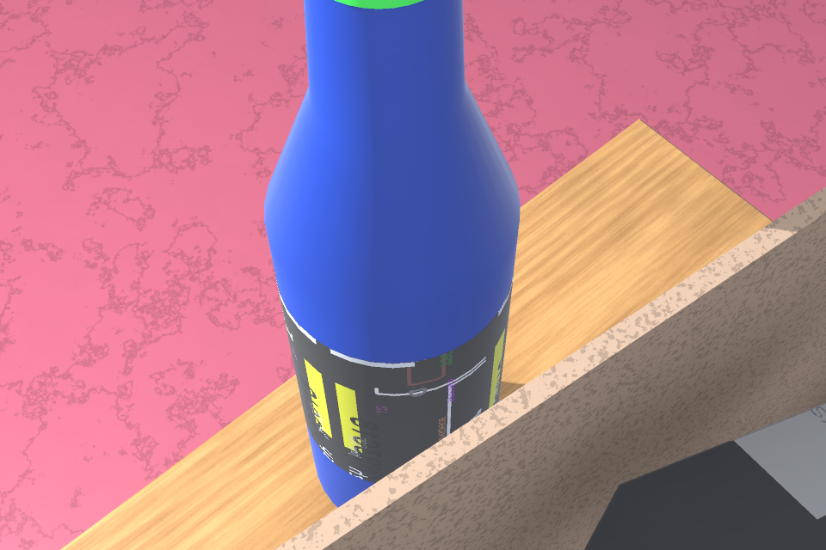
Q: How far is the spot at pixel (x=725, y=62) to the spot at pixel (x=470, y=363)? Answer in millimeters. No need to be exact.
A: ~1585 millimetres
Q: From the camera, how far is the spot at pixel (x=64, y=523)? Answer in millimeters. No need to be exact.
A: ~1357 millimetres
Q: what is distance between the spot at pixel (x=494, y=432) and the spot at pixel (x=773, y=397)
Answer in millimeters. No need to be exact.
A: ~152 millimetres
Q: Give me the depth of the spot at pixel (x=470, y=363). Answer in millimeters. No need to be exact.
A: ~281 millimetres
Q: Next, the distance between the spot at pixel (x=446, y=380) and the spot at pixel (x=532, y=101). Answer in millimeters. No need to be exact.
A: ~1471 millimetres
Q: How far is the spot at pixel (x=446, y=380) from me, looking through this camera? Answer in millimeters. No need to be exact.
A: ~281 millimetres
